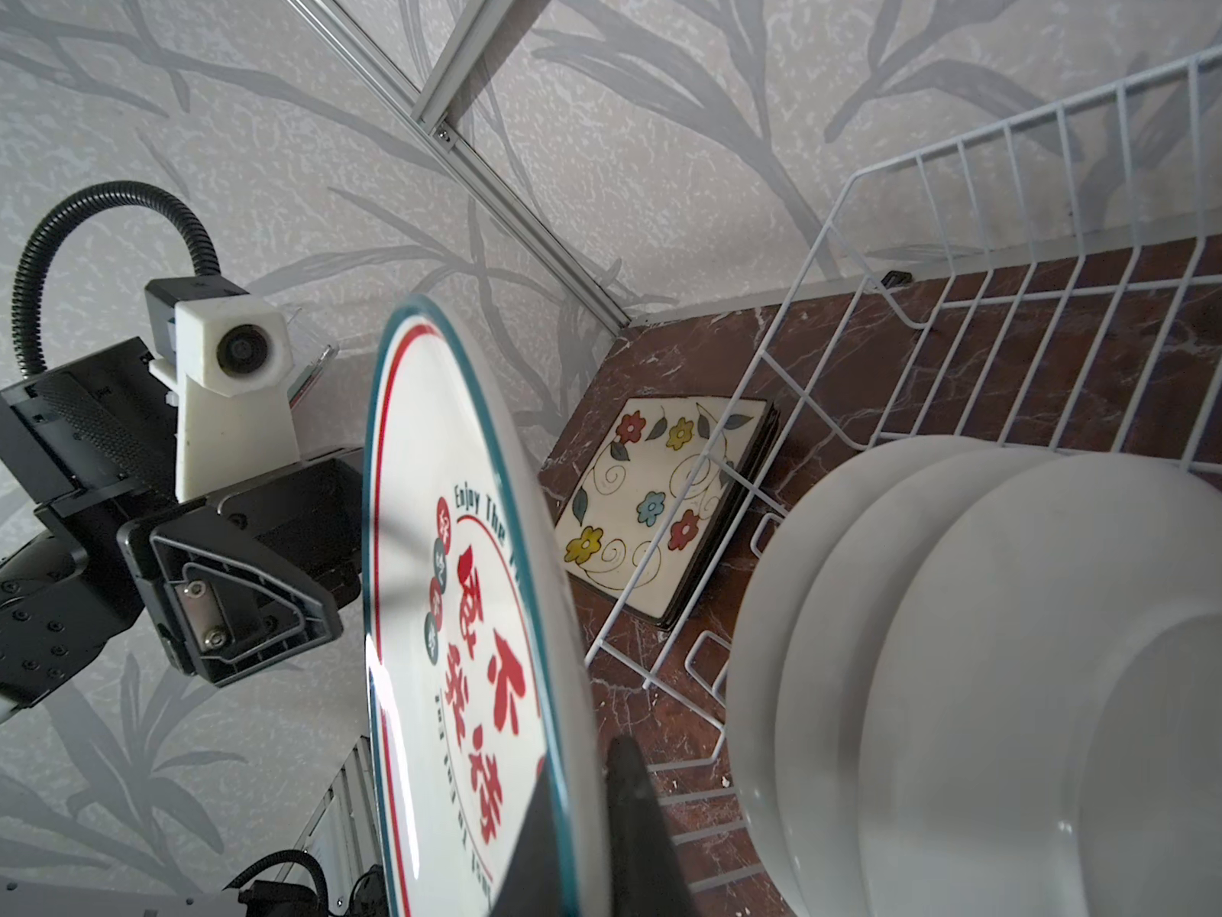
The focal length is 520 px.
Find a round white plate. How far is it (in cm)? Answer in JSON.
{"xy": [1101, 746], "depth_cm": 13.6}
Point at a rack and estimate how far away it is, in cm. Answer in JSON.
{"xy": [1019, 147], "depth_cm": 36.7}
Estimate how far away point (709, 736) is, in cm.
37.7
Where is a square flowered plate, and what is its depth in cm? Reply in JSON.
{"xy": [628, 488], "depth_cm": 54.5}
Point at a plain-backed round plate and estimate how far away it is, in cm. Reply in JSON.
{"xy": [877, 469], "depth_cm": 19.8}
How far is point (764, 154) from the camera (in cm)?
48.7
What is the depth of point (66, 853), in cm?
61.4
